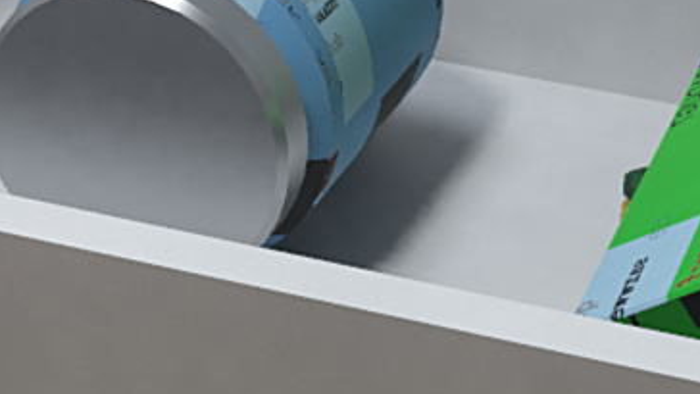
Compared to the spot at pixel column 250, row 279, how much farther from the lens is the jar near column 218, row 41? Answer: 9.6 centimetres
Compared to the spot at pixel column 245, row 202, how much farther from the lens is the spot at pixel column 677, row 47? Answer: 11.3 centimetres
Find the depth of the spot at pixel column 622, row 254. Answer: 51.6 centimetres
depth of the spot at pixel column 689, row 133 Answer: 55.1 centimetres
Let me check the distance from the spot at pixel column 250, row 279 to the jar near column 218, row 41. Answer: 10.8 centimetres
